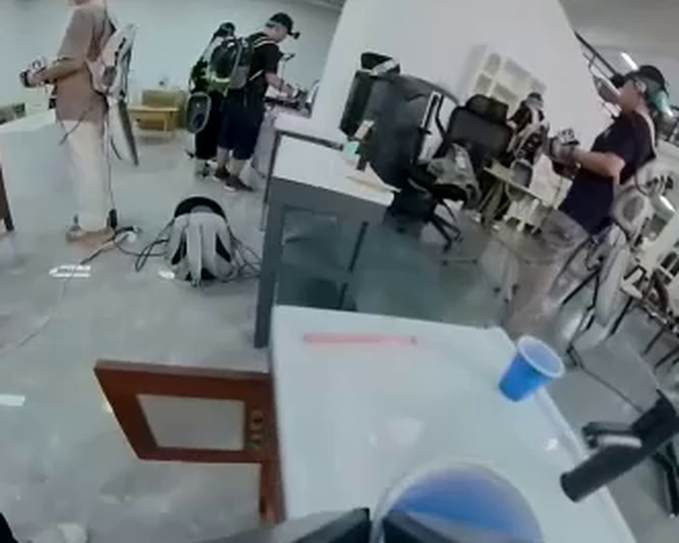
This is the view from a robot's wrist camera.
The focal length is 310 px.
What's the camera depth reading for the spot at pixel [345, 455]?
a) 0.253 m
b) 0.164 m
a) 0.253 m

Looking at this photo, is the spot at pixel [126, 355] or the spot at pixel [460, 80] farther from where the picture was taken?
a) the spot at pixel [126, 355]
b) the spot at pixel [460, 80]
b) the spot at pixel [460, 80]

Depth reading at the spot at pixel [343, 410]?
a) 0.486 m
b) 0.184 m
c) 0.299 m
c) 0.299 m

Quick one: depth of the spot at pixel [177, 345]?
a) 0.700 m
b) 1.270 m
b) 1.270 m

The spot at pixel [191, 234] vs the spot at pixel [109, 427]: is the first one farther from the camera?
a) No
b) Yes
b) Yes

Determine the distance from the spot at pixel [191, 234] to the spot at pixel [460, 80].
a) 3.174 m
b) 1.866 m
a) 3.174 m

